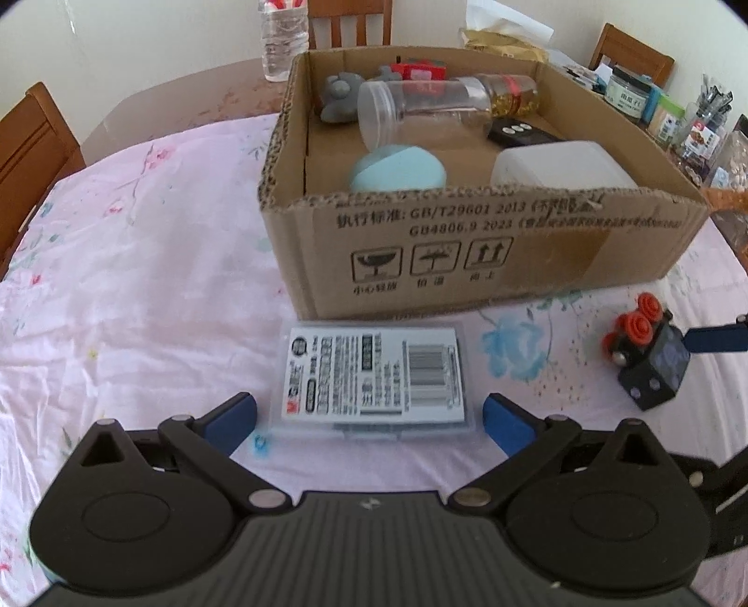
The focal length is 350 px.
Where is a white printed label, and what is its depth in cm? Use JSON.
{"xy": [375, 375], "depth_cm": 14.5}
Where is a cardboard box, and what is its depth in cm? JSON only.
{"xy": [468, 262], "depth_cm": 14.1}
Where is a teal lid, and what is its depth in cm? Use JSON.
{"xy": [398, 171], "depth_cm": 17.9}
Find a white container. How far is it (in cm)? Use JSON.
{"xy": [561, 164], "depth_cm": 16.2}
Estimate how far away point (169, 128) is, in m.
0.310
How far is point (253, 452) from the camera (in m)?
0.135
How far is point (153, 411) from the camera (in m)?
0.140
